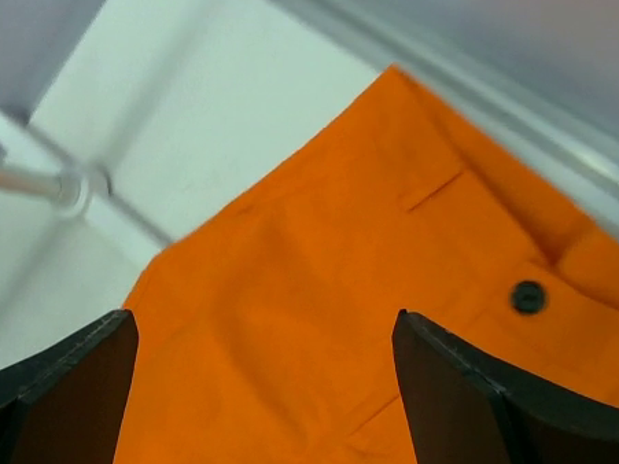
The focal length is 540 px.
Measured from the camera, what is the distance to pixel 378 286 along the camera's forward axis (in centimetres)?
41.1

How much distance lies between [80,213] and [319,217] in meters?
0.24

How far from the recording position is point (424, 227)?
1.331 ft

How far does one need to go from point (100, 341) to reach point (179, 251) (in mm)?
366

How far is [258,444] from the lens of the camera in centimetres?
41.5

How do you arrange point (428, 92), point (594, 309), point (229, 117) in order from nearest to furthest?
point (594, 309)
point (428, 92)
point (229, 117)

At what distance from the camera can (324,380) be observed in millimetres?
411

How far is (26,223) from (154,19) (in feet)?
0.85

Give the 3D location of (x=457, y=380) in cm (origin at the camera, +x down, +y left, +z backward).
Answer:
(2.7, -2.7, -10.0)

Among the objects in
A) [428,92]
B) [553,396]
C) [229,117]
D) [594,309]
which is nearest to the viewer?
[553,396]

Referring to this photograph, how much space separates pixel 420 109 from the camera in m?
0.42

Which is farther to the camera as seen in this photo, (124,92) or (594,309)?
(124,92)

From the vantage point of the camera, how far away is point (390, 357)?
0.40 metres

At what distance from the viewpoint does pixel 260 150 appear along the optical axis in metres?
0.47

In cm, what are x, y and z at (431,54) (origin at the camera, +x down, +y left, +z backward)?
(-14.3, -9.8, -44.9)

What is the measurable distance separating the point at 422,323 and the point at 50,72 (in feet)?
2.00

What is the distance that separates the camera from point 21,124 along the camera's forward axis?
1.951 feet

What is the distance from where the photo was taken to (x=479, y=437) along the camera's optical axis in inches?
3.53

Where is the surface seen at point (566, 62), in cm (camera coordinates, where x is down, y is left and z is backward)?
(-10.8, -16.3, -36.1)

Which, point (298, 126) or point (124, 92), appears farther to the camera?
point (124, 92)

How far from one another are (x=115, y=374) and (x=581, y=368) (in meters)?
0.32

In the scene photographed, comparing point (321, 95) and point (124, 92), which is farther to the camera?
point (124, 92)

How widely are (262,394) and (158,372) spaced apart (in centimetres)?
10.7
